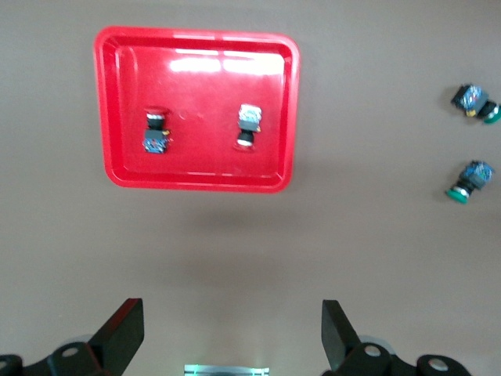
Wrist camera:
claw alignment to the red tray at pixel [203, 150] (millimetres; use signs: + is right and up): -80, 103
depth of the red tray (millimetres): 558
